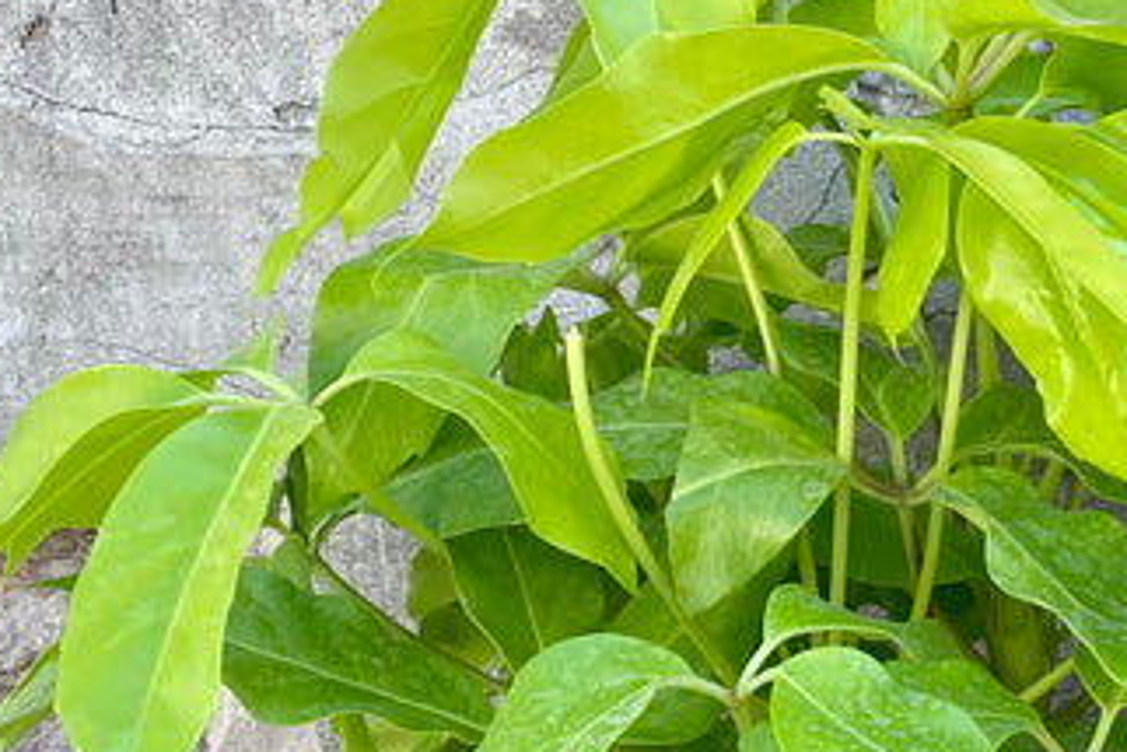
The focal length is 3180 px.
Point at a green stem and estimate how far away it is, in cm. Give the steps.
Location: (852, 369)
Edges: (838, 599), (862, 145)
Apparent span = √((862 - 838)² + (599 - 145)²) = 455 px
Actual span ≈ 18.5 cm
Depth = focal length × actual span / apparent span = 3180 × 18.5 / 455 = 129.3 cm
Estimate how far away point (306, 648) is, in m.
1.32
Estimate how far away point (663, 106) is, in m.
1.13
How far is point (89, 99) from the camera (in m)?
1.78
